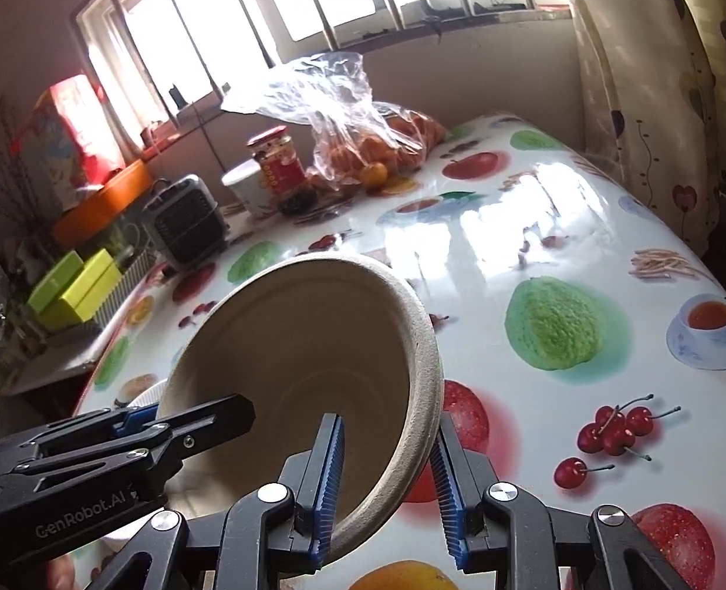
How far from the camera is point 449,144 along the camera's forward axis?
1.884ft

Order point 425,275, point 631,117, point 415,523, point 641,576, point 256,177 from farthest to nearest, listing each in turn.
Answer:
point 256,177 > point 631,117 > point 425,275 > point 415,523 > point 641,576

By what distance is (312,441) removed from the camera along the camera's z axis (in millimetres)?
159

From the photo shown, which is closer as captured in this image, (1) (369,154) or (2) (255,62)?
(1) (369,154)

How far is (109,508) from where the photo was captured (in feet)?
0.23

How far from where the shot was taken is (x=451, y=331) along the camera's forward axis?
261mm

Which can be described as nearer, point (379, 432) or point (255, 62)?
point (379, 432)

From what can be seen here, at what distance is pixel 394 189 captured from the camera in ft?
1.62

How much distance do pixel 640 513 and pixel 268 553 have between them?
0.18 m

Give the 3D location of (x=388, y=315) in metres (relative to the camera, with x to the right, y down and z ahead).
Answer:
(0.010, 0.008, 0.139)

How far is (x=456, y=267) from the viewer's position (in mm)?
314

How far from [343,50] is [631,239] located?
0.64 metres

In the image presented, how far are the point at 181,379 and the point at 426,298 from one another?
20.4 centimetres

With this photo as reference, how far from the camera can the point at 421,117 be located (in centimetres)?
53.7

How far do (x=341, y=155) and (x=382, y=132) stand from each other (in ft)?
0.23

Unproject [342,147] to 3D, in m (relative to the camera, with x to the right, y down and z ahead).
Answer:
(-0.032, -0.222, 0.512)

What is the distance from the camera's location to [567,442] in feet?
0.54

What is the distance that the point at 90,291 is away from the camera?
58.6 centimetres

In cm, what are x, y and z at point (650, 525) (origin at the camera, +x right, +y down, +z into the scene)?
(14.2, 11.0, 10.8)

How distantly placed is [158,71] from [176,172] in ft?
0.90

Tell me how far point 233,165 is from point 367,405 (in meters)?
0.79

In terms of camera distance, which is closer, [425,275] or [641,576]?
[641,576]

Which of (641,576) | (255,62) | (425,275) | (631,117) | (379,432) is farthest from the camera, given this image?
(255,62)
